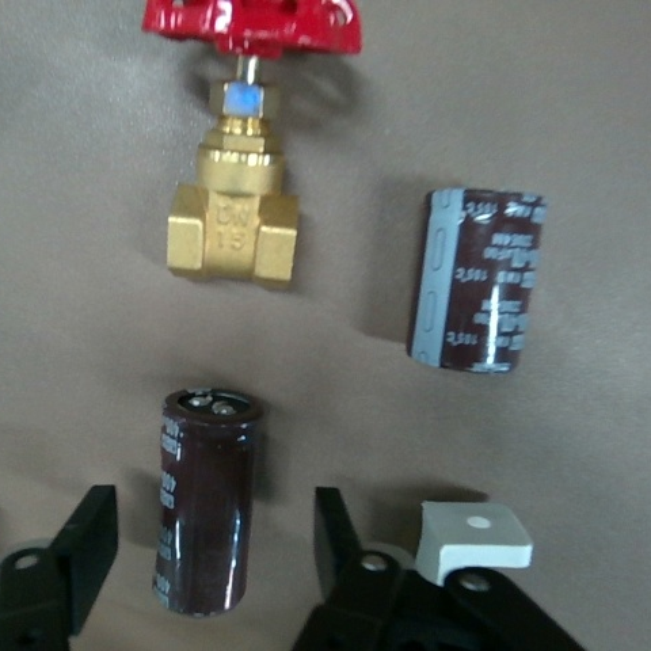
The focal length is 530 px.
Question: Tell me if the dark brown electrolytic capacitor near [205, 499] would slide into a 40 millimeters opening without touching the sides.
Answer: yes

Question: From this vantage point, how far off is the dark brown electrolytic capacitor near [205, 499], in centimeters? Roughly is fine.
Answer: Around 14 centimeters.

